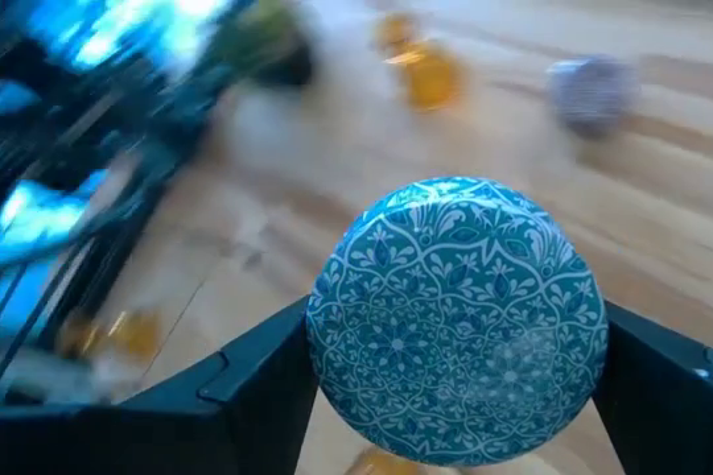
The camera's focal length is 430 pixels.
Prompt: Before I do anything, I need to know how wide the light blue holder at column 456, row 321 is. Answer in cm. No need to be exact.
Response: 6 centimeters.

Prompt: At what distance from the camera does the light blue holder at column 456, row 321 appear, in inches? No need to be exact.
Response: 3 inches.

